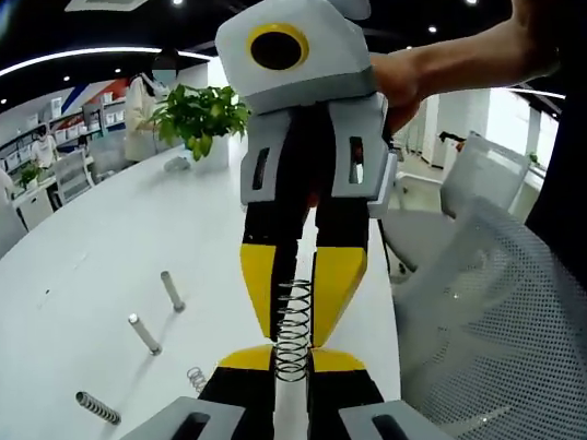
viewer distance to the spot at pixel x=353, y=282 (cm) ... 9.2
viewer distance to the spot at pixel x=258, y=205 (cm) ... 11.8
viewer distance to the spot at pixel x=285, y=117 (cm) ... 12.6
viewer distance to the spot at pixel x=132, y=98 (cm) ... 108.4
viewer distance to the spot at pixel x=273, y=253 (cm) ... 10.5
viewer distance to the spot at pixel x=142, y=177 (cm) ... 81.5
